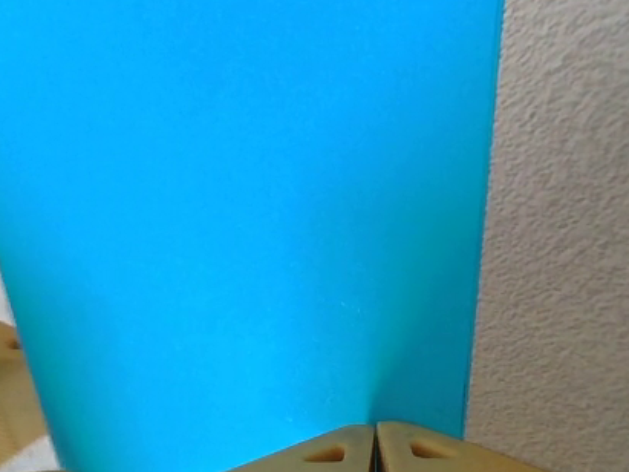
**Where along the depth axis is the point at (368, 471), counting from the camera, in metres? Just the number.**
0.074

**Which object lies further away from the lens, the point at (16, 69) or the point at (297, 28)?**
point at (16, 69)

**Guess how far the point at (230, 57) is from the lens. Answer in metres. Just the number.**
0.080

